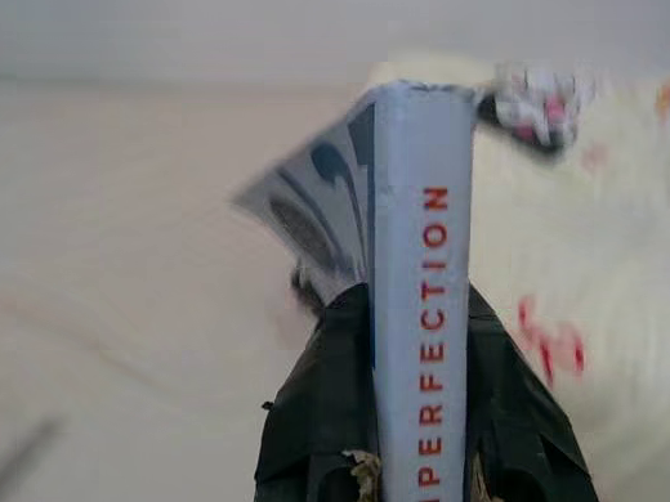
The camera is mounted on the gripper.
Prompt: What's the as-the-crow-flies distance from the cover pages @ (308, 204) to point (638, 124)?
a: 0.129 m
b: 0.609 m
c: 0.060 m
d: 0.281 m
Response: b: 0.609 m

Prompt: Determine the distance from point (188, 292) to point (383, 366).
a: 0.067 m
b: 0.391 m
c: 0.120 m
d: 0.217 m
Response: b: 0.391 m

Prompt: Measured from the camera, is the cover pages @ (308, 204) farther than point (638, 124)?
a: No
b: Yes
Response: a: No

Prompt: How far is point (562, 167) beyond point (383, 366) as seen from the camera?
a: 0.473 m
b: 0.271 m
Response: a: 0.473 m

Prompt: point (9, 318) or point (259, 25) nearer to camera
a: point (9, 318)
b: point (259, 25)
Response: a: point (9, 318)

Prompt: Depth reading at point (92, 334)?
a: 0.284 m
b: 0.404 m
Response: b: 0.404 m

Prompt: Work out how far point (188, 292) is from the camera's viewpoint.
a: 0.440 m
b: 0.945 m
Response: a: 0.440 m

